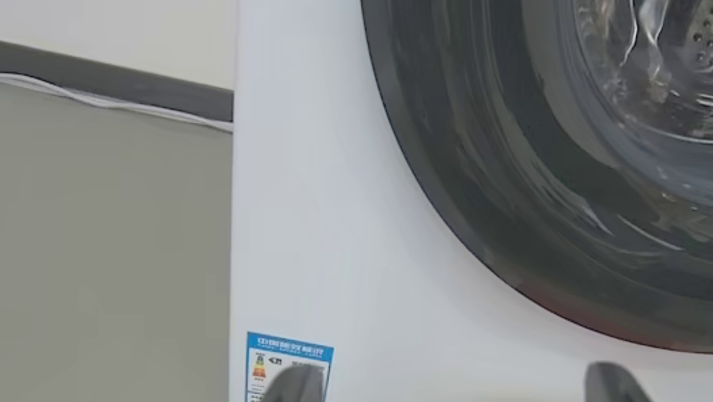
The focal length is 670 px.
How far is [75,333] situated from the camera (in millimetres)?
675

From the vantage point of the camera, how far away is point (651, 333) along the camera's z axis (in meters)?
0.431

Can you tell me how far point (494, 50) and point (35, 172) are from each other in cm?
69.3

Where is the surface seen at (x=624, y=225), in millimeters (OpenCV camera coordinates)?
(175, 15, 412)

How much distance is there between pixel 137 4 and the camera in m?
1.022

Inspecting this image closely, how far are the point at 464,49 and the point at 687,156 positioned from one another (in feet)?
0.581

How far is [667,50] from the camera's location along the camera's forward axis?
401 millimetres

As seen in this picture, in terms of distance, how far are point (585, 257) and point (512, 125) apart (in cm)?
10.3

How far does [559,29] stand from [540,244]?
13.0 cm

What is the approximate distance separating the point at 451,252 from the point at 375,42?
157mm

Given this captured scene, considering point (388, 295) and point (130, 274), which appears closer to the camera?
point (388, 295)

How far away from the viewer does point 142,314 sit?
0.705 metres

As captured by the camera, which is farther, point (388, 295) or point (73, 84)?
point (73, 84)

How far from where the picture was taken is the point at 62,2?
103.9 centimetres

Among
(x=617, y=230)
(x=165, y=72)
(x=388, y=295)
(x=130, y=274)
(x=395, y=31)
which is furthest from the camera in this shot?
(x=165, y=72)

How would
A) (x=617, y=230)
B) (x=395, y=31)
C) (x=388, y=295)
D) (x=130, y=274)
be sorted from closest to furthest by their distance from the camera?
1. (x=395, y=31)
2. (x=617, y=230)
3. (x=388, y=295)
4. (x=130, y=274)

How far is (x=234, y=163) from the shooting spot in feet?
1.452

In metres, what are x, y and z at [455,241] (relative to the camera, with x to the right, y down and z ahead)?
(0.067, 0.027, 0.443)

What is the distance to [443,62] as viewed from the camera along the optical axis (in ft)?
1.193

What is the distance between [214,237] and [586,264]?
0.512 meters

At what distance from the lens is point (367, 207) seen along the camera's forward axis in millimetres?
440

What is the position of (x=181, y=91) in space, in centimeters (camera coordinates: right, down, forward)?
(-25.0, -15.7, 104.6)

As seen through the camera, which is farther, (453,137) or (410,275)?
(410,275)
